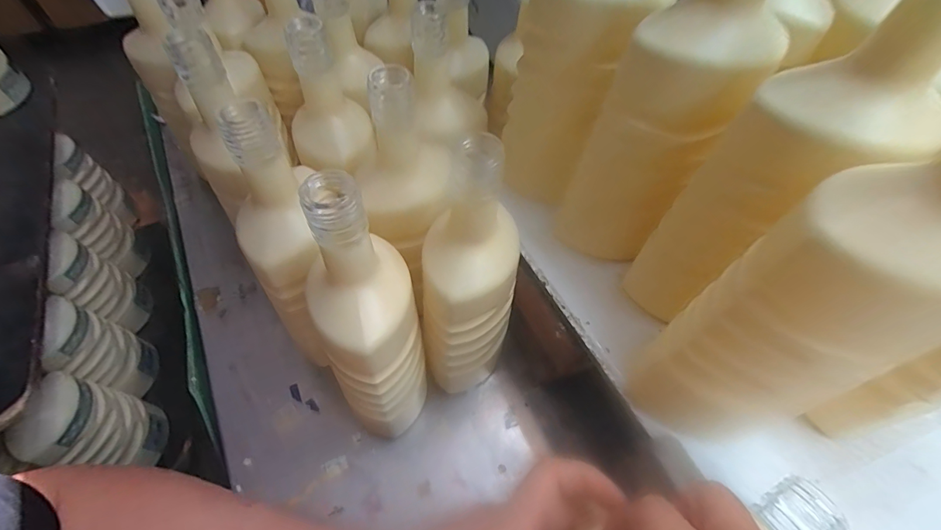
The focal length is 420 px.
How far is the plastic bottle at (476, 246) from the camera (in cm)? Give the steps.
Endpoints: (471, 134), (470, 389)
Real size ≈ 20.9 cm
Size in the image = √((471 - 470)² + (389 - 134)²) = 255 px
Distance from the camera = focal length × real size / size in the image = 420 × 20.9 / 255 = 34.4 cm
